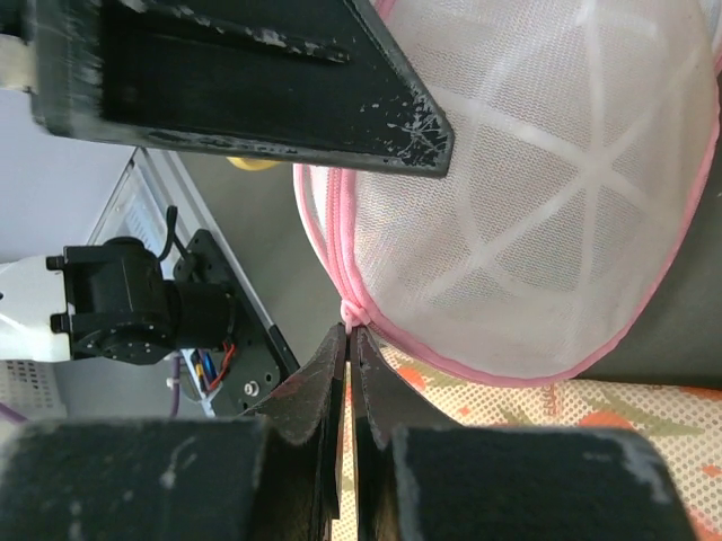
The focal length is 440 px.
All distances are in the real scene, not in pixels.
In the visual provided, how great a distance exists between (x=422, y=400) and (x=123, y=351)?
0.315m

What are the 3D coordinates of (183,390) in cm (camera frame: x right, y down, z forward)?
(-19.1, 12.5, 47.3)

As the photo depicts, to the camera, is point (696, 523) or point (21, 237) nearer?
point (696, 523)

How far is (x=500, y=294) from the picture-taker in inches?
5.53

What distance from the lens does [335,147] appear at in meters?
0.103

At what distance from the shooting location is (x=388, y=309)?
5.35 inches

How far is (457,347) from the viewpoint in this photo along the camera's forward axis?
0.476 ft

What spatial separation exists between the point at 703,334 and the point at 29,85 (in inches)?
10.73

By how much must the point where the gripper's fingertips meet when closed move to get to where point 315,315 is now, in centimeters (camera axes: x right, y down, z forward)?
(-3.5, 1.4, 22.4)

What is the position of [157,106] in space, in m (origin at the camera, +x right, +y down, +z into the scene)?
(-0.040, -0.033, 0.086)

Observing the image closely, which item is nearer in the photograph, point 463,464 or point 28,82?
point 463,464

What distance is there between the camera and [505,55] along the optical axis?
0.398 ft

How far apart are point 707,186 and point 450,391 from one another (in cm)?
17.5

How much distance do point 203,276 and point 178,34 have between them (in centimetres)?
39.6

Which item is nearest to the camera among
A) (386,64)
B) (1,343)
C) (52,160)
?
(386,64)

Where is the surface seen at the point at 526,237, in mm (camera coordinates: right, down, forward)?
(50, -11, 135)

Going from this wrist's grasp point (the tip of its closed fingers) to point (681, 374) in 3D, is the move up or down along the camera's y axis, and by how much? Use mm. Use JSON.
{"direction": "down", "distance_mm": 30}

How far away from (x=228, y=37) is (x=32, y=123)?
0.562 m

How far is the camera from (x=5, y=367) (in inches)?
24.11

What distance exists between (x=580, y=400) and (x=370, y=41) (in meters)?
0.212

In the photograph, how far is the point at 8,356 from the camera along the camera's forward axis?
0.295 metres

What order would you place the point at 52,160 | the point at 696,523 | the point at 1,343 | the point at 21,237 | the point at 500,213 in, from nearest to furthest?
the point at 500,213 < the point at 696,523 < the point at 1,343 < the point at 52,160 < the point at 21,237

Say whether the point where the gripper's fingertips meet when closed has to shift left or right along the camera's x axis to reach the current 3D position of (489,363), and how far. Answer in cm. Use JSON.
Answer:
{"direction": "right", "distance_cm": 4.7}

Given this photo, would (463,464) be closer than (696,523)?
Yes

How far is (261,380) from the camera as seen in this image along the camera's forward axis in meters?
0.392

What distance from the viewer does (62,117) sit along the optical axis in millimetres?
78

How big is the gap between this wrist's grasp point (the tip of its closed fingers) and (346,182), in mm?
53
